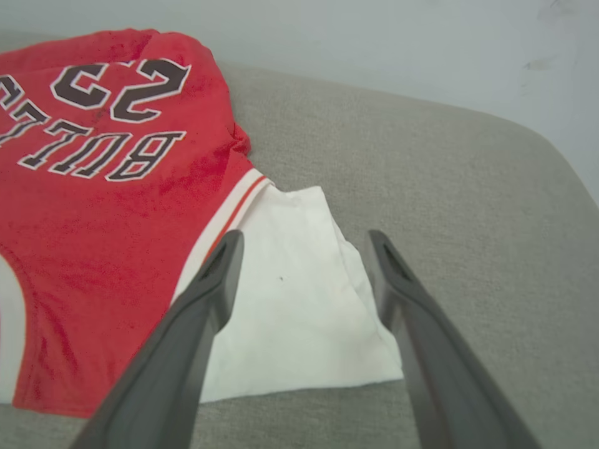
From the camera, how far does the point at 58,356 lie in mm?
154

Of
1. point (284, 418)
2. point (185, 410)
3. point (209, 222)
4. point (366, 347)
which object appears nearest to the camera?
point (185, 410)

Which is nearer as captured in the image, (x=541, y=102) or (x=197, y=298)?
(x=197, y=298)

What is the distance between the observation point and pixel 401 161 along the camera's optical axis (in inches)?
11.33

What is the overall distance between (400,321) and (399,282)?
0.011m

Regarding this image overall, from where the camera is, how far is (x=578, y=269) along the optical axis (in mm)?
248

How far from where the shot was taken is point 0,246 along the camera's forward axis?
17.8 centimetres

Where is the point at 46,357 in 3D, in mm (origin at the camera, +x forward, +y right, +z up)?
(153, -132, -70)

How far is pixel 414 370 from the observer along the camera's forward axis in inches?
2.68

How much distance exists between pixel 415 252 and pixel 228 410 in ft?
0.524

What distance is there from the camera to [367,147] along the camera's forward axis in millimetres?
293

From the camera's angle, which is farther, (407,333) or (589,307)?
(589,307)

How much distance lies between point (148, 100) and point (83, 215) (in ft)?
0.421

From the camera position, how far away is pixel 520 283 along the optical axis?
22.6 cm

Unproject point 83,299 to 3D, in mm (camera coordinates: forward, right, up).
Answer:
(169, -122, -42)

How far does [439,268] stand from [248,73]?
0.299 metres

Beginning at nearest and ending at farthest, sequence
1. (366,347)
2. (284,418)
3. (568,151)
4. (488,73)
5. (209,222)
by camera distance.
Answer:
(284,418) → (366,347) → (209,222) → (488,73) → (568,151)

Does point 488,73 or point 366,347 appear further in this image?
point 488,73

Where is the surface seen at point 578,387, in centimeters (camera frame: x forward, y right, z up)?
(18.6, 17.9, -10.5)

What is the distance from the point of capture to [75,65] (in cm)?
28.0

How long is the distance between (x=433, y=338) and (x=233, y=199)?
0.169 metres

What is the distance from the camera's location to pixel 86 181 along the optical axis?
0.211 meters

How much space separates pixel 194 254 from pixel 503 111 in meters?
0.617
